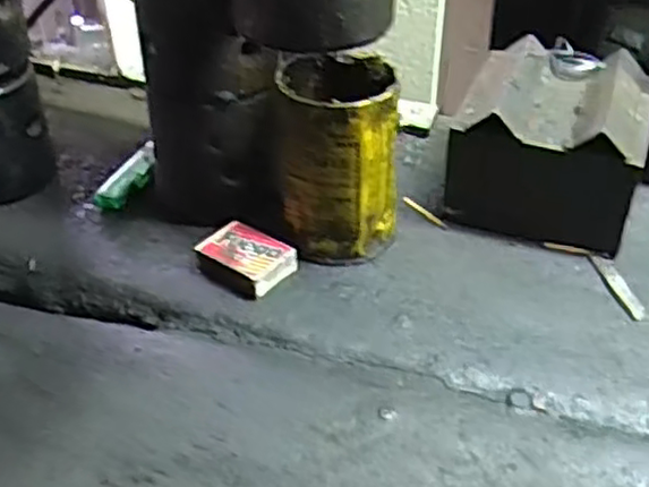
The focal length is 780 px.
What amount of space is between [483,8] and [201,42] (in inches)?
24.92

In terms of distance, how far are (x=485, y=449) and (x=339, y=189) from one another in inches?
6.77

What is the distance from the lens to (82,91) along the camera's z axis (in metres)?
0.707

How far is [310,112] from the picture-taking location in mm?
435

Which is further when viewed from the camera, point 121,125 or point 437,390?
point 121,125

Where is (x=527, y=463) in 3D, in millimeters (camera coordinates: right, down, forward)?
(98, 107, 376)

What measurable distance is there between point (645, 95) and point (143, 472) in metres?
0.387

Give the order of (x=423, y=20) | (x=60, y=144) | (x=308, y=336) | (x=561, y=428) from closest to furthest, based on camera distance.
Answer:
(x=561, y=428) < (x=308, y=336) < (x=60, y=144) < (x=423, y=20)

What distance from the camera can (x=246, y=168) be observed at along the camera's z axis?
20.11 inches

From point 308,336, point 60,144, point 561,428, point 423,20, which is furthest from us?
point 423,20

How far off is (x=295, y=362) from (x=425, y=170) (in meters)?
0.221

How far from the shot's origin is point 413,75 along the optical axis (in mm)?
778

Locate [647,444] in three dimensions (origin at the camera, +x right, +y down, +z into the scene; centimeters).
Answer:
(16.2, 10.1, 38.6)

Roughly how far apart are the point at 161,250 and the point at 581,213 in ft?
0.891

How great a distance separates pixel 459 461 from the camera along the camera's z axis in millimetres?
380

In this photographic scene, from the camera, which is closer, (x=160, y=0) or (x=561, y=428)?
(x=561, y=428)

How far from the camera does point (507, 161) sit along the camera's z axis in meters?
0.487

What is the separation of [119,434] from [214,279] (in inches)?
4.57

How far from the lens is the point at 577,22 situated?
2.717 meters

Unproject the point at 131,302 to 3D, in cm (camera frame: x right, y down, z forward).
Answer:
(-11.8, 3.7, 48.7)

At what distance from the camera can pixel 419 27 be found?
751 millimetres

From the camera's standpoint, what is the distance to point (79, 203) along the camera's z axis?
567 millimetres

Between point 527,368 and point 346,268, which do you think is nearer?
point 527,368
